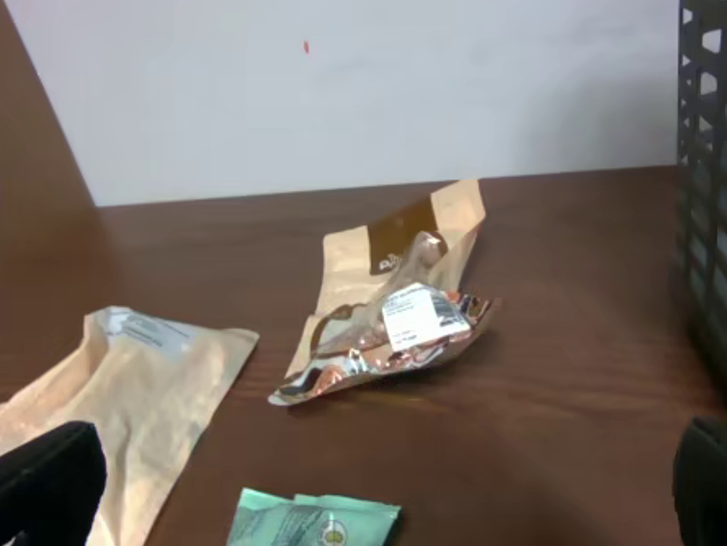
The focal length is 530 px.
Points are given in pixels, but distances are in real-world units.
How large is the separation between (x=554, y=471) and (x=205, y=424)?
0.217 metres

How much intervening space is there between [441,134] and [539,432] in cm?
38.3

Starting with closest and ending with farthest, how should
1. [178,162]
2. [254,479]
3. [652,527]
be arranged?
[652,527] → [254,479] → [178,162]

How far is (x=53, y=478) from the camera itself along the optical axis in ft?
0.262

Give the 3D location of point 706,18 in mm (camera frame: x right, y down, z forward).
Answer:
(165, -122, 253)

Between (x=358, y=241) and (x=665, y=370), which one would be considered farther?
(x=358, y=241)

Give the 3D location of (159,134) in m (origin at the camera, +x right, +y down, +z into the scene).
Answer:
(-0.258, -0.174, 0.661)

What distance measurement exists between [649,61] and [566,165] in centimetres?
12.7

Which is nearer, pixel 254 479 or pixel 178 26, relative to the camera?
pixel 254 479

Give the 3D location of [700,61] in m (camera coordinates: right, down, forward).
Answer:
(0.170, -0.107, 0.266)

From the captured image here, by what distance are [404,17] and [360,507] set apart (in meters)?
0.472

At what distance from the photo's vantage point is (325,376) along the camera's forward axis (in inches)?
13.29

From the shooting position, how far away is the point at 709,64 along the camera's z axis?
0.845ft

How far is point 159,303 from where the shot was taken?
493 mm

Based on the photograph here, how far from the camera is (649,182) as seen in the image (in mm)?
539

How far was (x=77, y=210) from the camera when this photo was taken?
70.4cm

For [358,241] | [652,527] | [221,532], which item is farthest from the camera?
[358,241]

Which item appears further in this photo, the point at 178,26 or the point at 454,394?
the point at 178,26

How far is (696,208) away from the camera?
12.04 inches

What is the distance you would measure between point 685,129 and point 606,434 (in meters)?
0.178

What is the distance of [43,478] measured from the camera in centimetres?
7.7

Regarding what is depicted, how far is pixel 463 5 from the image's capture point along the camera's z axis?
523 mm

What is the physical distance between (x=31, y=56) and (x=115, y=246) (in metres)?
0.260
